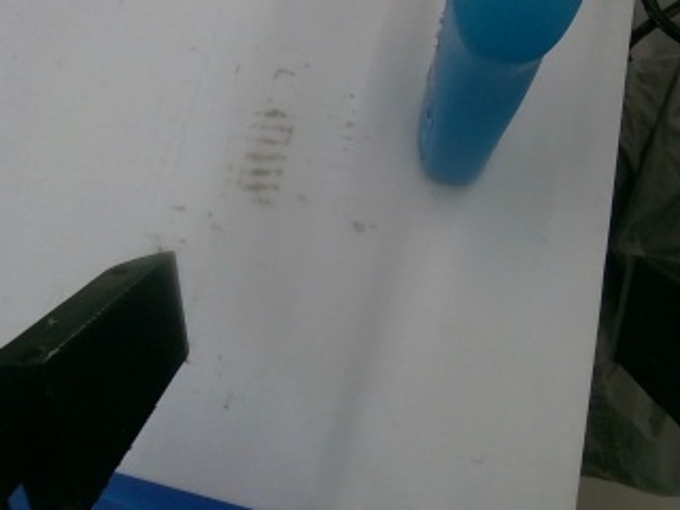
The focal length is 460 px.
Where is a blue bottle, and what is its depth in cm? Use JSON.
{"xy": [498, 35], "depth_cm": 17.2}
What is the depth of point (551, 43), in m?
0.178
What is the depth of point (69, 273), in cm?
31.7
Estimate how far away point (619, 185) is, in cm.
42.6
